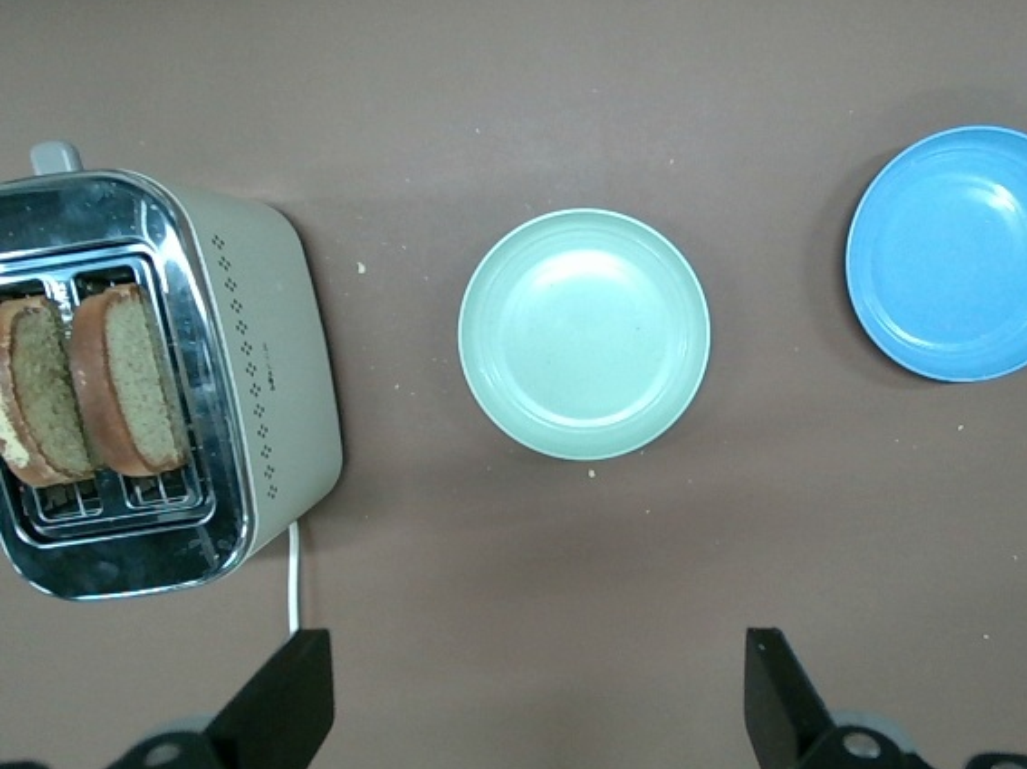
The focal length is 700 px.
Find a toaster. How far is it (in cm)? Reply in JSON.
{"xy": [214, 261], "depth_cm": 41.3}
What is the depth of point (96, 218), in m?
0.383
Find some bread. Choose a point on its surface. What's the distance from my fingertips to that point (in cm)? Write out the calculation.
Where the fingertips would meet: pixel (541, 643), depth ~ 16.4 cm
Bread: pixel (42, 435), depth ~ 37.0 cm
Forward = object depth - fingertip depth = 37.0 - 16.4 = 20.6 cm
Right of the fingertips ~ -27.8 cm
Down from the fingertips ~ -3.2 cm
Total distance = sqrt(forward**2 + right**2 + down**2) = sqrt(20.6**2 + (-27.8)**2 + (-3.2)**2) = 34.7 cm
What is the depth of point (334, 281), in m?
0.570
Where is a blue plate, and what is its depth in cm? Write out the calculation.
Pixel: (971, 252)
Edge pixels: (971, 127), (971, 380)
Apparent size = 380 - 127 = 253 px
Actual size ~ 19.8 cm
Depth = focal length * actual size / apparent size = 700 * 19.8 / 253 = 54.8 cm
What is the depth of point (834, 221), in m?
0.565
